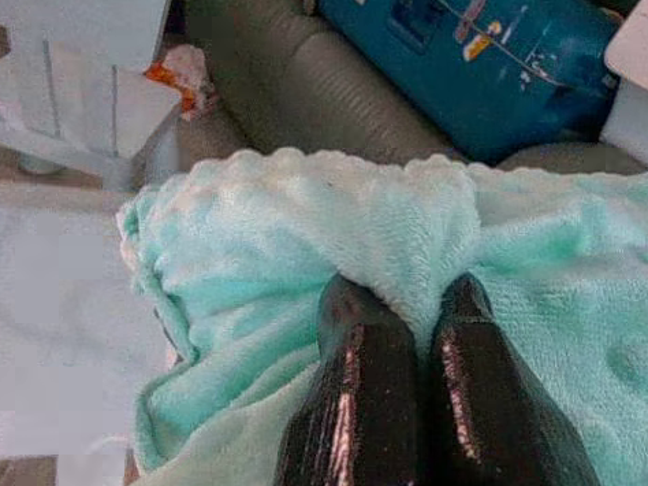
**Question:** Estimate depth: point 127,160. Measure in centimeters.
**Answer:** 91.8 cm

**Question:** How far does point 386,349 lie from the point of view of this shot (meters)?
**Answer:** 0.071 m

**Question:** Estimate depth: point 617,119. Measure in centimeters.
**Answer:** 86.0 cm

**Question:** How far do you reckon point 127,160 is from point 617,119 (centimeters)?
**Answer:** 78.9 cm

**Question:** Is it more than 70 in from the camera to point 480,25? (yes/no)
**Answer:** no

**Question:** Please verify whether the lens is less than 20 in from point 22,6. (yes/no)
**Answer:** no

